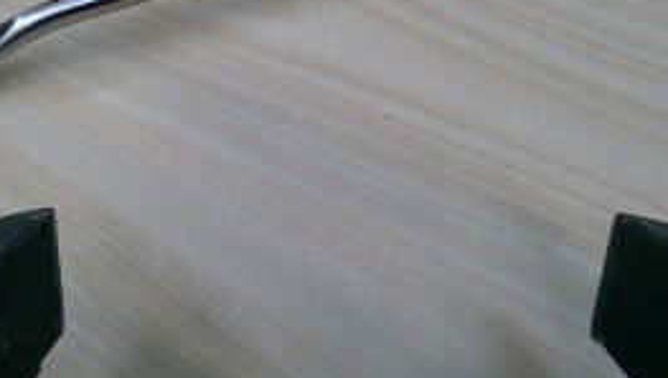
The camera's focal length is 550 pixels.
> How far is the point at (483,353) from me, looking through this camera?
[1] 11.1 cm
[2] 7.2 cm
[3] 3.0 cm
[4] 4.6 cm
1
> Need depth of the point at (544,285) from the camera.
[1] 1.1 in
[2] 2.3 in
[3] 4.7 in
3
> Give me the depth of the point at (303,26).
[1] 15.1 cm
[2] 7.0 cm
1
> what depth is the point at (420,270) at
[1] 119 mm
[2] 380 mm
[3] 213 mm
1
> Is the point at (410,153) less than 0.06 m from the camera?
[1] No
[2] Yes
1
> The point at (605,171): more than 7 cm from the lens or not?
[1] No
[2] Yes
2
